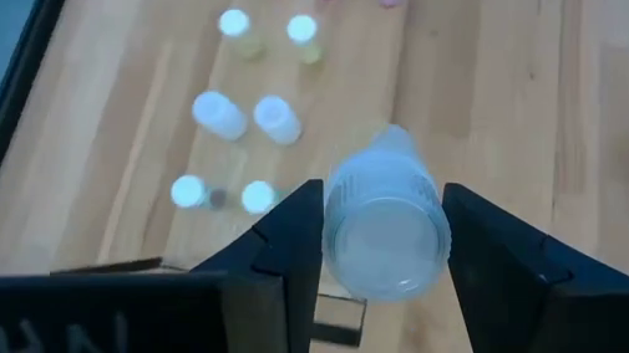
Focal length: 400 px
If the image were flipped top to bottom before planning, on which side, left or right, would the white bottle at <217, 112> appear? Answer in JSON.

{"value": "left"}

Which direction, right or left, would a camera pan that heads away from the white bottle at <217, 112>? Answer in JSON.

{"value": "right"}

